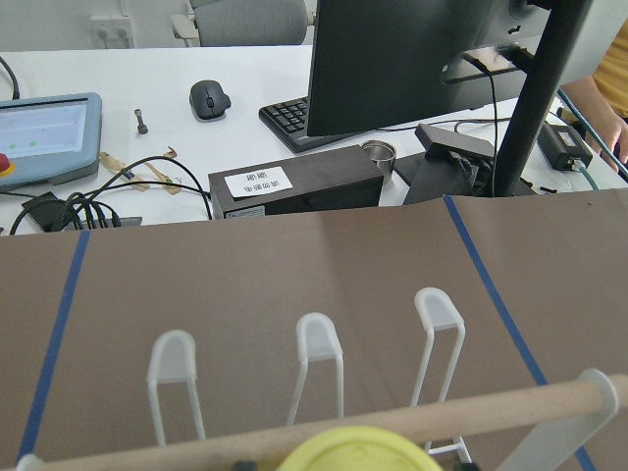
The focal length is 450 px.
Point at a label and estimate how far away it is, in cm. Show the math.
Location: (265, 181)
Edge pixels: (228, 188), (287, 176)
Size in the image = √((287 - 228)² + (188 - 176)²) = 60 px
Actual size ≈ 8.0 cm
Distance = focal length · actual size / size in the image = 450 · 8.0 / 60 = 60.0 cm
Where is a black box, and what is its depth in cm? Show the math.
Location: (339, 179)
Edge pixels: (210, 190), (382, 174)
Size in the image = √((382 - 210)² + (190 - 174)²) = 173 px
Actual size ≈ 23.3 cm
Distance = focal length · actual size / size in the image = 450 · 23.3 / 173 = 60.6 cm
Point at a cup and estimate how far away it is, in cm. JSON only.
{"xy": [380, 151], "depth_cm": 71.0}
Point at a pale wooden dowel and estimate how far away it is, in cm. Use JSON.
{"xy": [492, 412], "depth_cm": 17.4}
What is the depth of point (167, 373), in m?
0.20
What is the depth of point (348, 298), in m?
0.43
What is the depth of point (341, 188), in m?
0.61
